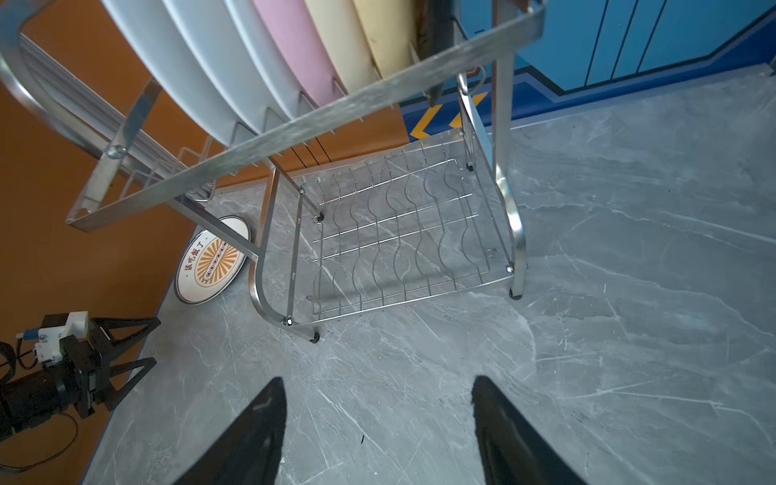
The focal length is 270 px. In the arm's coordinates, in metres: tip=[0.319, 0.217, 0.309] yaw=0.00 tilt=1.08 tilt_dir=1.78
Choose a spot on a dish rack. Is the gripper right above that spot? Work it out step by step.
Dish rack: pixel (413, 228)
Where the gripper would land: (465, 411)
Offset right in the image ≈ -0.043 m
Offset up in the image ≈ 0.258 m
Image right, in the arm's axes = (cos(yaw), sin(yaw)) = (cos(0.00), sin(0.00)) = (1.000, 0.000)
Image up, in the arm's axes = (-sin(yaw), cos(yaw)) = (0.000, 1.000)
Move = offset right · image right + offset up · image up = -0.043 · (1.000, 0.000) + 0.258 · (0.000, 1.000) = (-0.043, 0.258) m
Target = tip + move = (0.319, 0.217) + (-0.043, 0.258) = (0.276, 0.475) m
Distance to move = √((-0.043)² + 0.258²) = 0.262 m
Lined up (within 0.02 m)? 0.262 ≥ 0.02, so no
